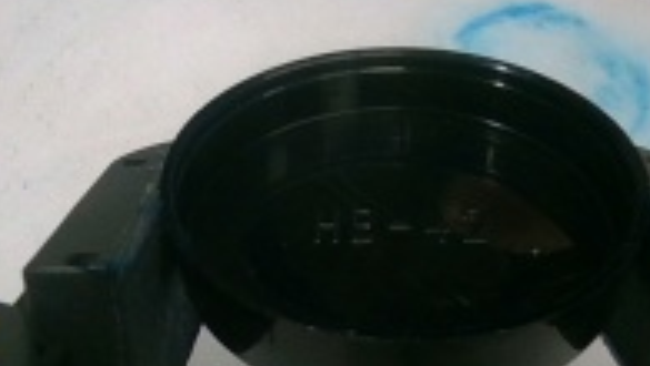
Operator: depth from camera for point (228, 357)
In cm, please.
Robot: Roughly 13.8 centimetres from the viewpoint.
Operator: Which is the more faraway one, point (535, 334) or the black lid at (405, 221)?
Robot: The black lid at (405, 221), by depth.
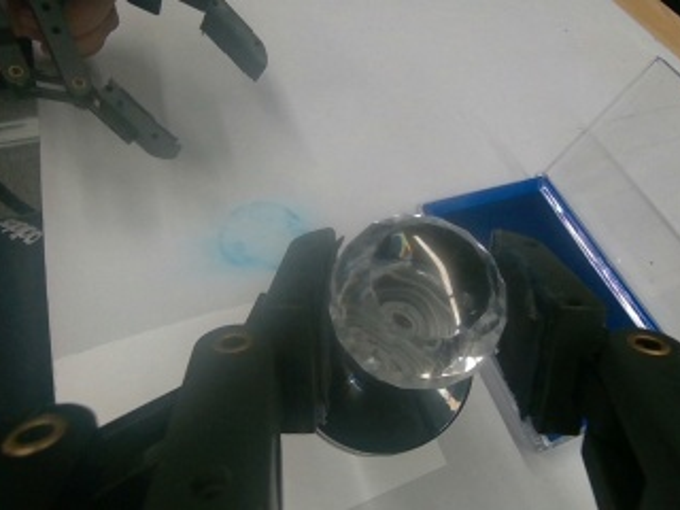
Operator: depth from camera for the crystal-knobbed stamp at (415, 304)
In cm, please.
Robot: Roughly 8.6 centimetres from the viewpoint.
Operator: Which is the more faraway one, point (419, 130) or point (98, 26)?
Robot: Point (419, 130), by depth.
